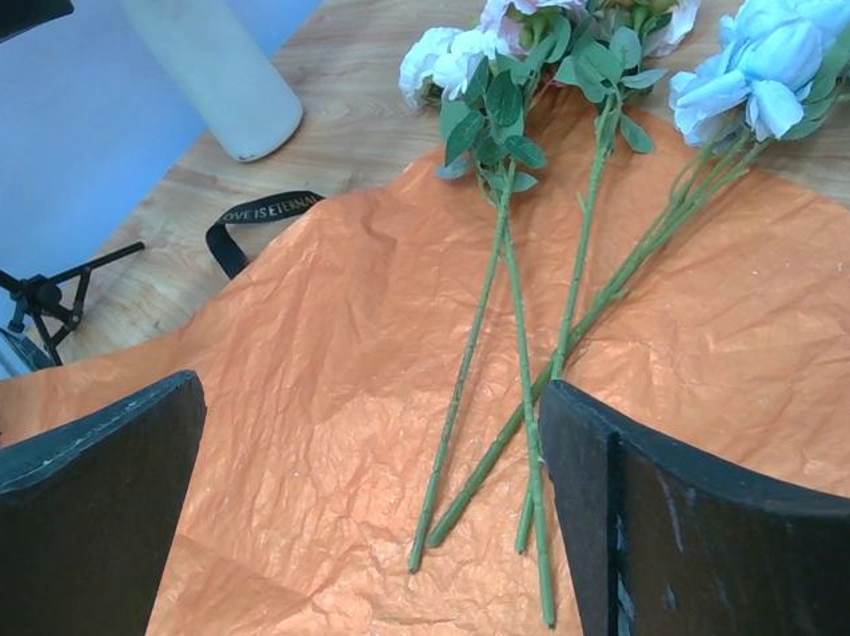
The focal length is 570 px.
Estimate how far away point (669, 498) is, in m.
0.077
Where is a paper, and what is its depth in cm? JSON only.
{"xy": [777, 350], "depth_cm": 27.7}
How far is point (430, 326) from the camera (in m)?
0.384
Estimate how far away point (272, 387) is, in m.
0.407
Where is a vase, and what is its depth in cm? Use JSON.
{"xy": [207, 52], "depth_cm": 53.5}
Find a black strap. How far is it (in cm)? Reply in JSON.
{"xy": [286, 206], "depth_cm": 53.2}
